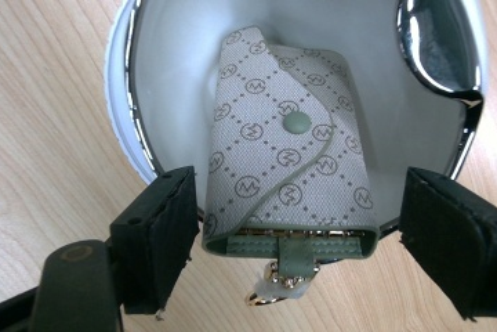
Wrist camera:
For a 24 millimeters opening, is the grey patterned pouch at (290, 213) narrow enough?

nope

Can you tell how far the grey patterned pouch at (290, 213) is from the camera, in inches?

I'd estimate 3 inches.

